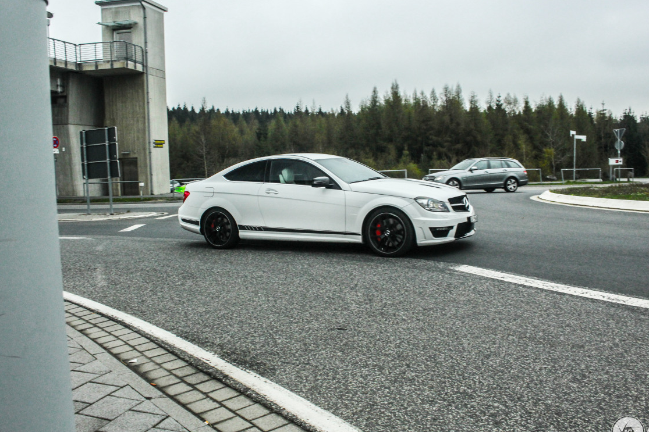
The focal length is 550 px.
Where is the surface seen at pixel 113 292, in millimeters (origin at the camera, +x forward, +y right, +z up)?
(6379, -2433, -886)

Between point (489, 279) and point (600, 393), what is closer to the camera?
point (600, 393)

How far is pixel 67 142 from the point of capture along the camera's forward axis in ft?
112

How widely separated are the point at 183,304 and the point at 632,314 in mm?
4143

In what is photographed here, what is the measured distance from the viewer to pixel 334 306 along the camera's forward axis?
17.1 feet

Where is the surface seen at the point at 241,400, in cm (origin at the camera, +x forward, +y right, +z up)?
(324, -48, -108)

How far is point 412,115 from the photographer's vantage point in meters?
78.9

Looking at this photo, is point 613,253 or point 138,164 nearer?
point 613,253

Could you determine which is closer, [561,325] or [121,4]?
[561,325]

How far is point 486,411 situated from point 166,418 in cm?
171

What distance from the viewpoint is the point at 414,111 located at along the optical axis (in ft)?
249

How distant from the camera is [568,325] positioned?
4.42 m

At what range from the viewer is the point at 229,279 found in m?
6.65

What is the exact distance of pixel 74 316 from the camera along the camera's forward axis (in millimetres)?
5247

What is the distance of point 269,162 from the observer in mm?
8923

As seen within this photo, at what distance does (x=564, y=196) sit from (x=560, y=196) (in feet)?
1.08

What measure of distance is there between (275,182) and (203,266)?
188 centimetres

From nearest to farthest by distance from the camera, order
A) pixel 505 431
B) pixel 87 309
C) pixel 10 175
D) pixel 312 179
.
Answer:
pixel 10 175 < pixel 505 431 < pixel 87 309 < pixel 312 179

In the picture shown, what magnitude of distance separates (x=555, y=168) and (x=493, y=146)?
10919 mm

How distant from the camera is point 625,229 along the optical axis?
996 cm

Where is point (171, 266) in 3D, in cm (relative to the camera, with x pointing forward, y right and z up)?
(778, -216, -70)

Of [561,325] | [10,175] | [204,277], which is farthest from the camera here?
[204,277]

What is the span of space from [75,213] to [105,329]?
17.1m
